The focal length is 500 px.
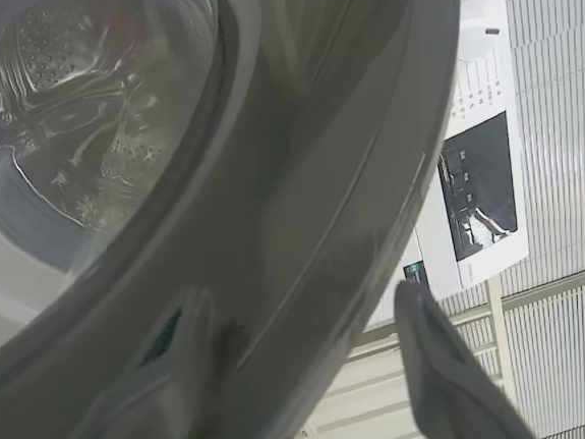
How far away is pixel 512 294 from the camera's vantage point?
6.113 feet

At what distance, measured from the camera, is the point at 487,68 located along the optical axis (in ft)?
1.63

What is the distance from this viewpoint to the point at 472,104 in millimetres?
510

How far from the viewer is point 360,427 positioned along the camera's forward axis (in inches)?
81.45

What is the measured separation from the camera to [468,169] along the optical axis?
1.783 ft

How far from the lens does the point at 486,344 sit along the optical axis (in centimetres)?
180.4

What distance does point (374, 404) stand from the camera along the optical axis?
2026 mm

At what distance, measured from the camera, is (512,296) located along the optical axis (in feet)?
6.10

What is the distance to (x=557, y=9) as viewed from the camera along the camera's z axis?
4.634 ft
